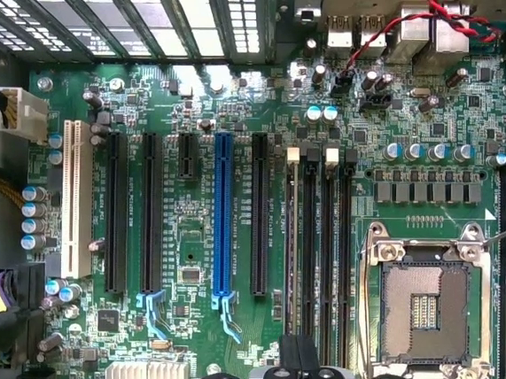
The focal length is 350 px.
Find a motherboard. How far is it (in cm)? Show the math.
Location: (221, 208)
Edge pixels: (23, 245), (496, 232)
Size in pixels = sqrt((496 - 23)^2 + (245 - 232)^2) = 473 px
Real size ≈ 26.9 cm
Depth = focal length * real size / size in pixels = 350 * 26.9 / 473 = 19.9 cm
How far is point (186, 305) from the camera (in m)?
0.201
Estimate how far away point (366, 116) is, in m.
0.202
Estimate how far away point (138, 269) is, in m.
0.201
